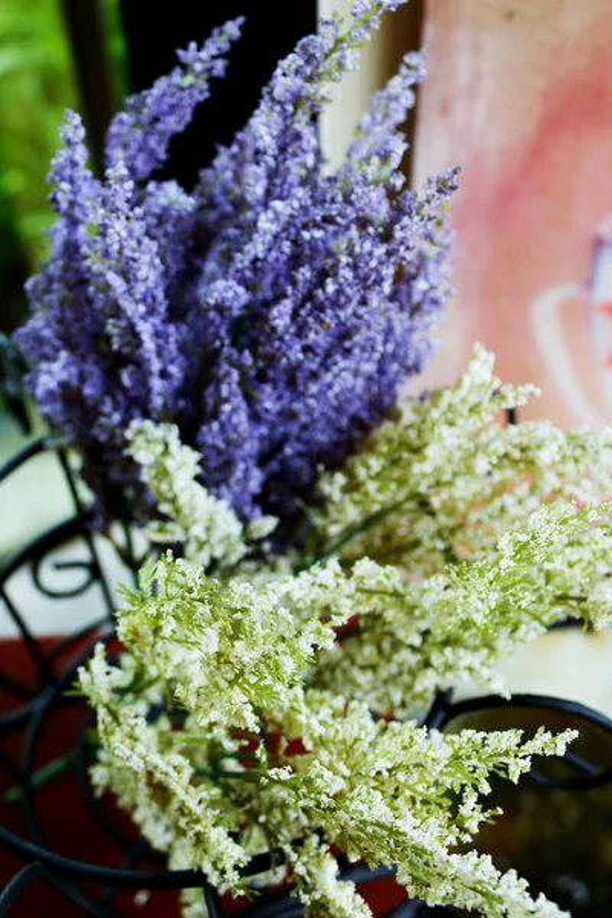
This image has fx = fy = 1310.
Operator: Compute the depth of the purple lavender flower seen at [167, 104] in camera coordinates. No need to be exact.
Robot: 60 cm
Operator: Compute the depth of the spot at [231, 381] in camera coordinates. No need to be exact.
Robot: 59 cm
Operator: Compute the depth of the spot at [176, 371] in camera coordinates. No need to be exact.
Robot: 61 cm
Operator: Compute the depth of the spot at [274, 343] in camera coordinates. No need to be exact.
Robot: 58 cm
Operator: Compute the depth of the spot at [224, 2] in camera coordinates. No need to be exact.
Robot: 69 cm
